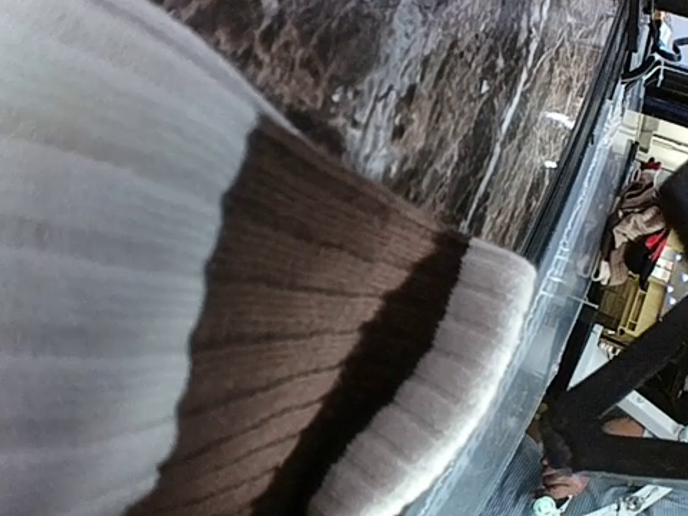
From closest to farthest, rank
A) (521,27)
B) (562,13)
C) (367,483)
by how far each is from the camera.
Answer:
1. (367,483)
2. (521,27)
3. (562,13)

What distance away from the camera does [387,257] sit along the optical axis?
84mm

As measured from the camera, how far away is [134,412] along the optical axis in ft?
0.167

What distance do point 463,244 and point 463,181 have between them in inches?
1.27

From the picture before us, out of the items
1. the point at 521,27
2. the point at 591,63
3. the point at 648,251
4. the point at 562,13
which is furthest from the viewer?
the point at 648,251

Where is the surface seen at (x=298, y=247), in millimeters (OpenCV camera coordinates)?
(-6, -1, 65)

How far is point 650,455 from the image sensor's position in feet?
0.304

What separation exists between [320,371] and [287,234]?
0.084 ft

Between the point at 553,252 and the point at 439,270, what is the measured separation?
195mm

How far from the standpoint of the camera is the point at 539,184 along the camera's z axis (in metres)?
0.194

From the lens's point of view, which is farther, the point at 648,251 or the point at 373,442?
the point at 648,251

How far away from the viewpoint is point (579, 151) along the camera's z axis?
0.852 feet

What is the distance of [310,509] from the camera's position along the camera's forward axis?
7.9 cm

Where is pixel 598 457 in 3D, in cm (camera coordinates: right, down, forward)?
(5.8, 4.5, 9.6)

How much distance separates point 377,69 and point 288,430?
2.34 inches

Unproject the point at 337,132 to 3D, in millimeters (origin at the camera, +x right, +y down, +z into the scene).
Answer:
(-1, -19, 72)

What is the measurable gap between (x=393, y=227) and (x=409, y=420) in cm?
3.4

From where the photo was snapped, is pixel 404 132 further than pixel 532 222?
No

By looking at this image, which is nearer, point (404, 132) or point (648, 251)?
point (404, 132)

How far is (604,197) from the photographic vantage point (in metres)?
0.440

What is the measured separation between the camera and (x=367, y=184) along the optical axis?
0.256 ft

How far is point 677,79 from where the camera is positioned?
598 millimetres
